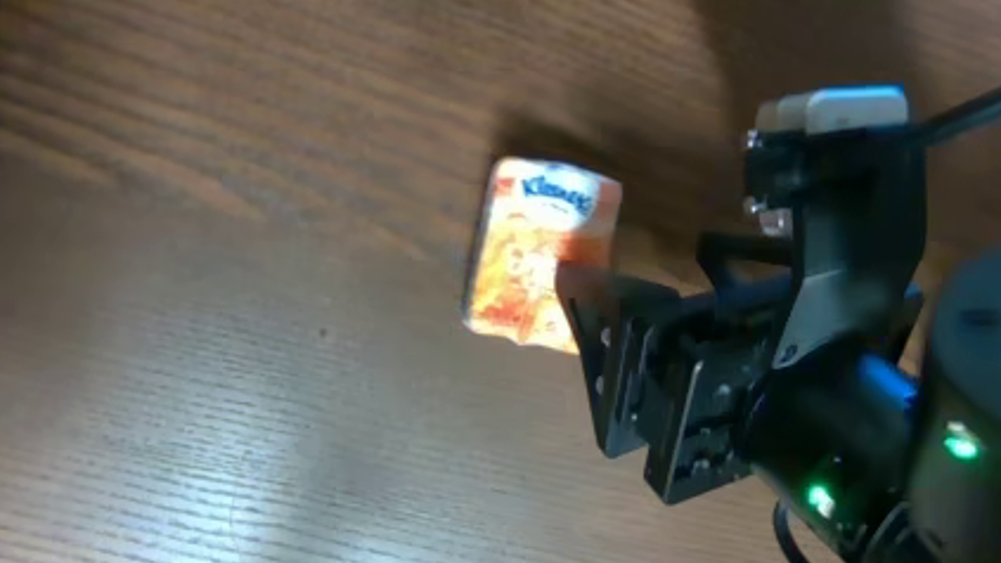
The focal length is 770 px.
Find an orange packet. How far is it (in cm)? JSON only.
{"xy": [550, 204], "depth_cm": 31.0}
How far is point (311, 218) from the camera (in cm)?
32.4
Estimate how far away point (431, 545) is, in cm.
36.0
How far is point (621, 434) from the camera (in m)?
0.268
